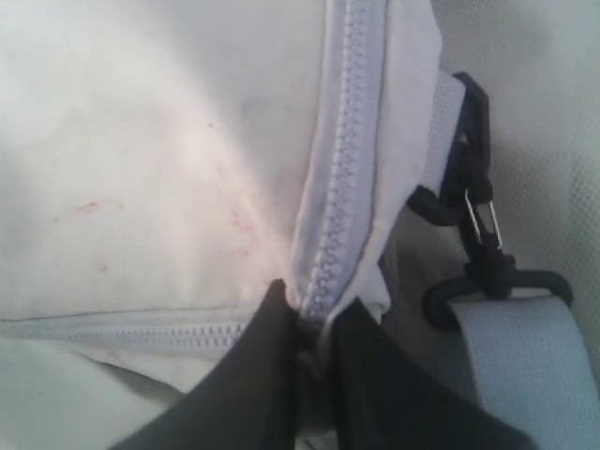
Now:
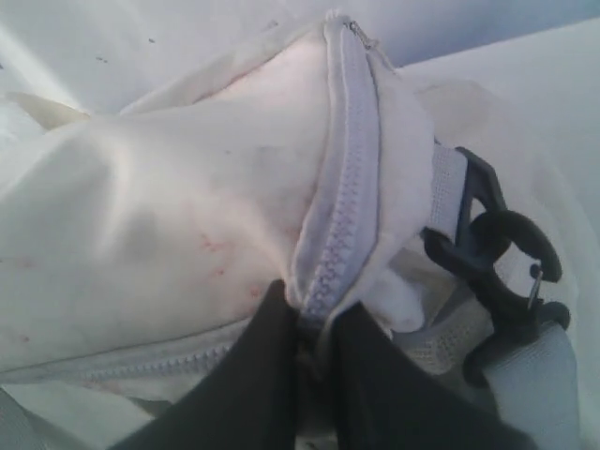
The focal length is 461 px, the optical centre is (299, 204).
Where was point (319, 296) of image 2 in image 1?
moved
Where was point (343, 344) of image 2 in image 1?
on the gripper
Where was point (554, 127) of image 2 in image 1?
out of view
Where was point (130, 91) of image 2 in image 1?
out of view
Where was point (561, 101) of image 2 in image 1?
out of view
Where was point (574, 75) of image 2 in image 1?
out of view
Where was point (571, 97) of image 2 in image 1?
out of view
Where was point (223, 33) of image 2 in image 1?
out of view
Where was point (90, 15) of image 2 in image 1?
out of view
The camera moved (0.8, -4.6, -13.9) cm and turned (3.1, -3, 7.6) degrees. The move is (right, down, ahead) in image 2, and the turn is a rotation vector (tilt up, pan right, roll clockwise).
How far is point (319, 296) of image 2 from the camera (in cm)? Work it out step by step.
Same point in image 1: it moved, so can't triangulate
Depth by eye ≈ 8.6 cm
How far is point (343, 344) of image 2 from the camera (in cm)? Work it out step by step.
Same point in image 1: it moves with the camera, so can't triangulate
Depth by eye ≈ 8.6 cm
